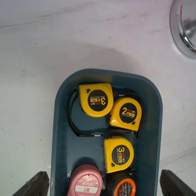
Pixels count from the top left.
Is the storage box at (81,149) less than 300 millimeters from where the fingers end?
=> yes
